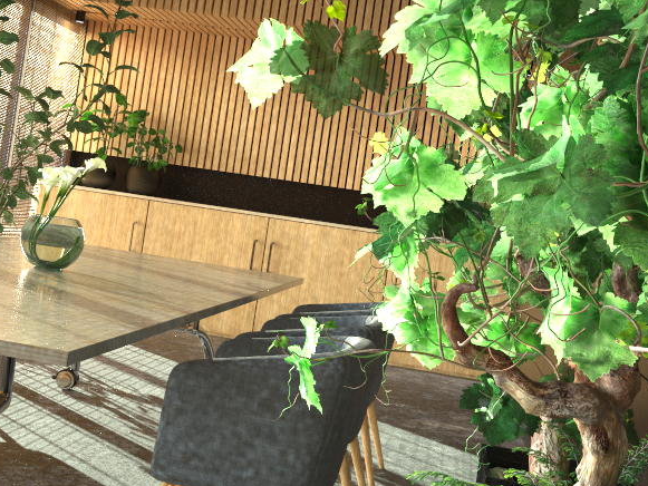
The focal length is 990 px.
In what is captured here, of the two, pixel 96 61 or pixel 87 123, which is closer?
pixel 87 123

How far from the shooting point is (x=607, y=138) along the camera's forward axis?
81cm

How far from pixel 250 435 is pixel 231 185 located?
750 cm

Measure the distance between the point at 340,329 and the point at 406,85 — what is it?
657 centimetres

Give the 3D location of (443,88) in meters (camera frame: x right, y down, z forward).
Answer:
(0.11, -0.14, 0.92)

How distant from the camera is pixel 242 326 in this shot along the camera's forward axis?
32.1ft

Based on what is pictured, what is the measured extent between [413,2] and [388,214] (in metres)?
7.81

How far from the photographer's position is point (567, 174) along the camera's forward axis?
2.25ft

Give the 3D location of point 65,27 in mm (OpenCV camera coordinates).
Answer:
(-2668, -2223, 10042)

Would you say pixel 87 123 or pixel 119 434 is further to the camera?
pixel 87 123

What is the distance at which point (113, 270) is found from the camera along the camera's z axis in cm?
499

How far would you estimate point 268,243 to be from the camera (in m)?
9.73

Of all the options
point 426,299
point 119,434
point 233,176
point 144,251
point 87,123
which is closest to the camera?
point 426,299

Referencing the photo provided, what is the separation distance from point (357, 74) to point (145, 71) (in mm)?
10078

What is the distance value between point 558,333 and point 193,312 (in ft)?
9.13

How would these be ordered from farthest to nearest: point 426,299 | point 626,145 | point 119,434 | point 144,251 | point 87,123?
1. point 144,251
2. point 87,123
3. point 119,434
4. point 426,299
5. point 626,145

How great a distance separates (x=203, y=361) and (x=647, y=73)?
254cm

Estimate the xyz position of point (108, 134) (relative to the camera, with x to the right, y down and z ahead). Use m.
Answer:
(-2.23, -1.12, 10.15)

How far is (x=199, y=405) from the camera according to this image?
3.24m

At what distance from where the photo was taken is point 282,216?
9.70 m

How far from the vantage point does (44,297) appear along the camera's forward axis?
354cm

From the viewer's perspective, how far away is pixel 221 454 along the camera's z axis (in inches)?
128

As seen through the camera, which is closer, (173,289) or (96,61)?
(173,289)
